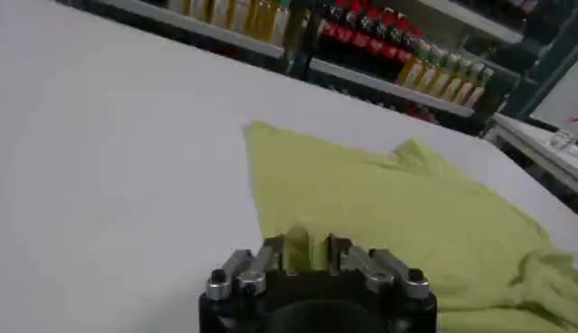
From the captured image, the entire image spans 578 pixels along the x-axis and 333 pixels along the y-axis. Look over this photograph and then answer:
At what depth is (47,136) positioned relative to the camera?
30.0cm

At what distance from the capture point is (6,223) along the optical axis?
8.63 inches

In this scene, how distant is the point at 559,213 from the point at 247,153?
707 mm

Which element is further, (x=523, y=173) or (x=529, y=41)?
(x=529, y=41)

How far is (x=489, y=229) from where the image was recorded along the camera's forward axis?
46.9cm

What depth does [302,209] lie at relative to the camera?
35.1 centimetres

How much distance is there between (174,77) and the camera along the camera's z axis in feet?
1.637

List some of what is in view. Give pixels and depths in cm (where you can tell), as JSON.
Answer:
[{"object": "fabric", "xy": [301, 249]}, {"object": "shirt", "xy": [397, 213], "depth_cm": 41.5}]

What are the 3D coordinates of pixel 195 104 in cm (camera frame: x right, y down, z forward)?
(-14.4, -10.0, 45.5)

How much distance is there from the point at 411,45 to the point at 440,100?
1.010 feet

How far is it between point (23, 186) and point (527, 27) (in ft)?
5.792

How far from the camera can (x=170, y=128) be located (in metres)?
0.384

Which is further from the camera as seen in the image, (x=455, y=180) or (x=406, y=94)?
(x=406, y=94)

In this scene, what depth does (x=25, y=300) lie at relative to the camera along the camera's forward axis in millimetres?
187

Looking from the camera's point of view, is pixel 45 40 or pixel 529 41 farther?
pixel 529 41

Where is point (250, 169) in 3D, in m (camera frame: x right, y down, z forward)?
(-0.049, -0.001, 0.376)

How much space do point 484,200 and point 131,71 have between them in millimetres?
648

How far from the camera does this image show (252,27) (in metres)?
1.109
